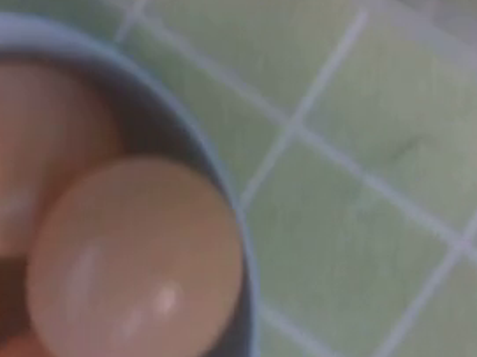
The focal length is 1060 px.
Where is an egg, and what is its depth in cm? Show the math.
Pixel: (138, 266)
Edge pixels: (35, 240), (232, 305)
Size in the image = √((232 − 35)² + (305 − 240)²) = 207 px
True size ≈ 4.3 cm
Depth = focal length × true size / size in the image = 1060 × 4.3 / 207 = 22.0 cm
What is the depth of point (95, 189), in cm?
21.1
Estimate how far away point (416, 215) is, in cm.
25.4
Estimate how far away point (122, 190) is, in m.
0.21
